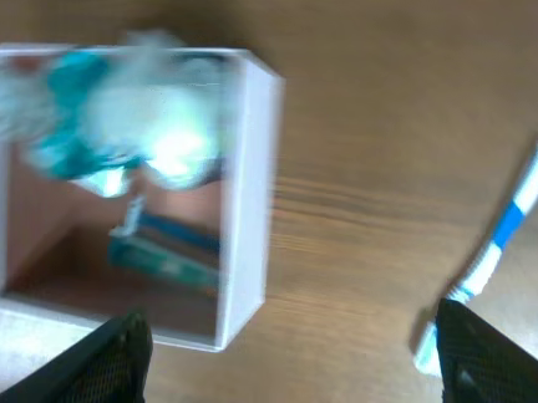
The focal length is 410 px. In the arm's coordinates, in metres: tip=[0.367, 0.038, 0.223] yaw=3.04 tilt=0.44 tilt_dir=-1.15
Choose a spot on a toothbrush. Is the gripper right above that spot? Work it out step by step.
Toothbrush: at (537, 174)
Spot straight below the gripper: (352, 208)
Gap right in the image ≈ 0.130 m
Gap up in the image ≈ 0.028 m
Image right, in the arm's axes = (cos(yaw), sin(yaw)) = (cos(3.04), sin(3.04)) = (-0.995, 0.101)
Image up, in the arm's axes = (-sin(yaw), cos(yaw)) = (-0.101, -0.995)
Move = gap right × image right + gap up × image up = 0.130 × (-0.995, 0.101) + 0.028 × (-0.101, -0.995) = (-0.132, -0.015) m
Goal = tip + move = (0.367, 0.038) + (-0.132, -0.015) = (0.235, 0.023) m
Length of the move = √((-0.132)² + (-0.015)²) = 0.133 m
Lined up (within 0.02 m)? 0.133 ≥ 0.02, so no
